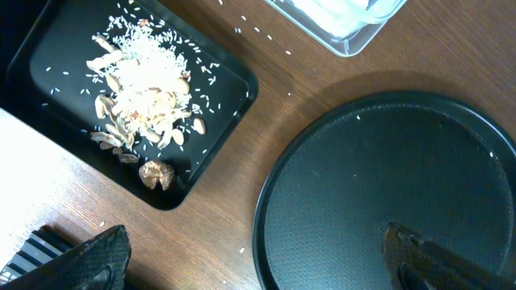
Q: How much should the end effector move right or left, up or down, and forward or back to get to the black rectangular tray at pixel (58,47)? Use a full sentence.
A: In the end effector's own frame, reaching the black rectangular tray at pixel (58,47) takes a move of 236 mm left, 43 mm up and 254 mm forward.
